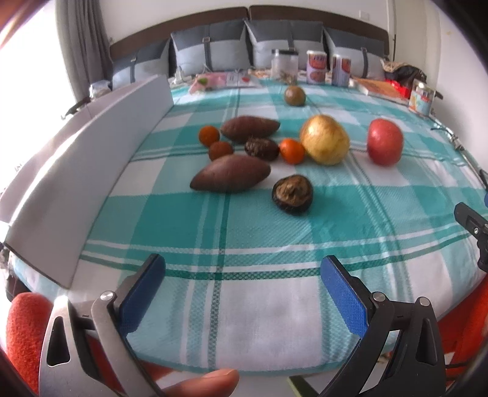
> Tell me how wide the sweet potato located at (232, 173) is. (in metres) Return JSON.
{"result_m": 0.039}
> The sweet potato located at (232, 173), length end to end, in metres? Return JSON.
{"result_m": 0.076}
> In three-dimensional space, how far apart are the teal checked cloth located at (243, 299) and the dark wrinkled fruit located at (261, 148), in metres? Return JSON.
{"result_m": 0.169}
